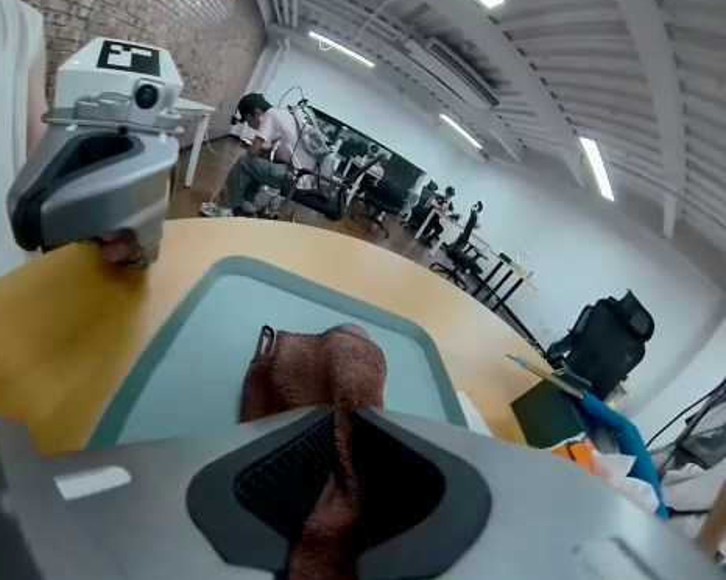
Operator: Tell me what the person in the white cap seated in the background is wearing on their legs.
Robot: The seated person's cap is black, not white, and they are wearing greyish-green trousers.
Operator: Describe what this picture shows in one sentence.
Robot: A gripper holds a brown cloth over a pale tray on a wooden-looking table, with another gripper at the left and people sitting among office chairs and desks in the background.
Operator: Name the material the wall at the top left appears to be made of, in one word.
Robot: Brick
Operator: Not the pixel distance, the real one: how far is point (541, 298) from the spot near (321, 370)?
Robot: around 13.6 feet
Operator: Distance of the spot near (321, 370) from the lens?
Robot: around 0.4 feet
